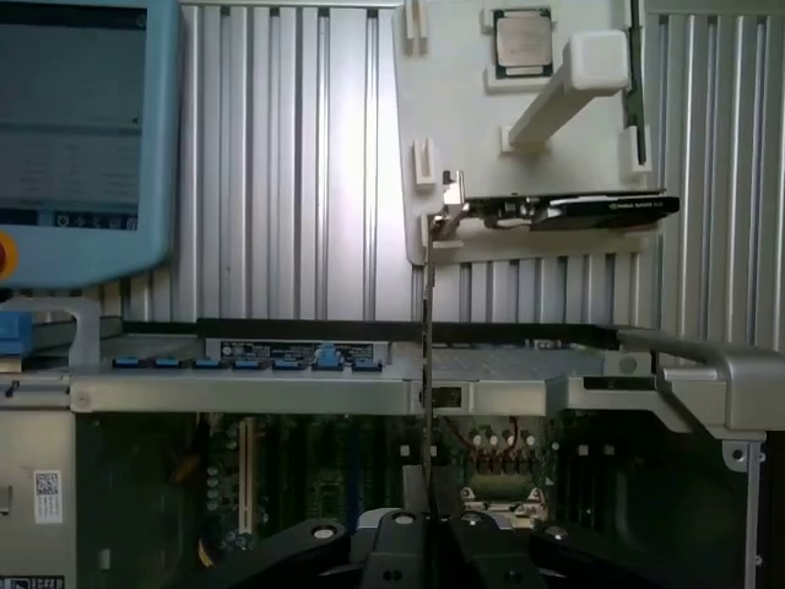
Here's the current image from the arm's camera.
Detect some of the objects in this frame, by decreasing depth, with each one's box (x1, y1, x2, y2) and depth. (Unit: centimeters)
white plastic holder: [418, 215, 656, 265], 39.0 cm
white plastic holder: [412, 137, 437, 191], 37.8 cm
white plastic holder: [484, 65, 550, 94], 37.6 cm
white plastic holder: [618, 125, 653, 182], 37.2 cm
square CPU chip: [493, 9, 553, 79], 37.1 cm
white plastic holder: [404, 0, 428, 55], 36.8 cm
white plastic holder: [508, 31, 629, 151], 24.4 cm

